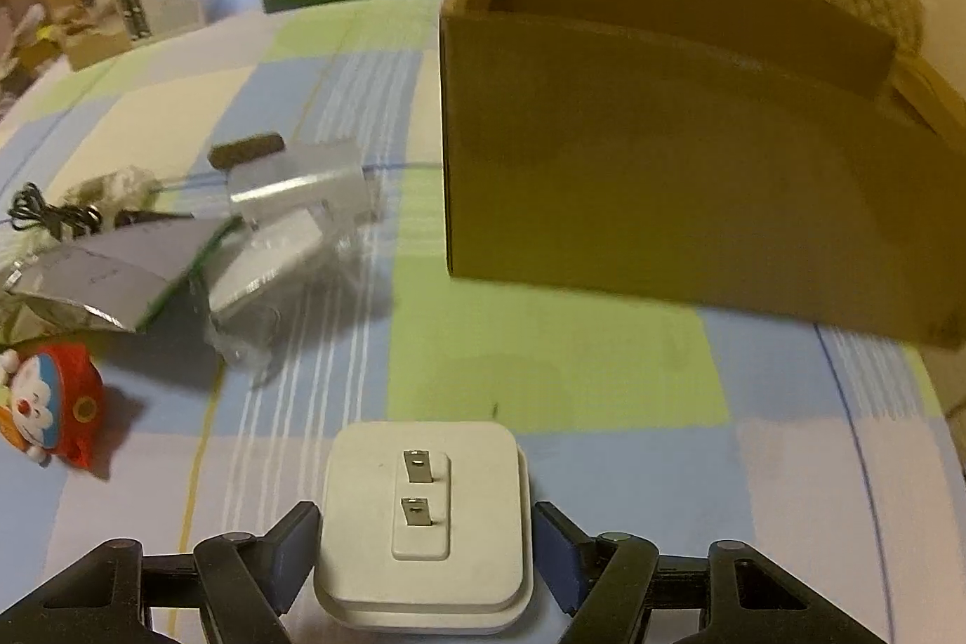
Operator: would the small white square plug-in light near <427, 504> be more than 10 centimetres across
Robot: no
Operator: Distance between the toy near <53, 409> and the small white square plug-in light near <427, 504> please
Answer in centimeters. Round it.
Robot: 14
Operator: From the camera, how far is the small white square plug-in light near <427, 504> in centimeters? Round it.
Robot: 12
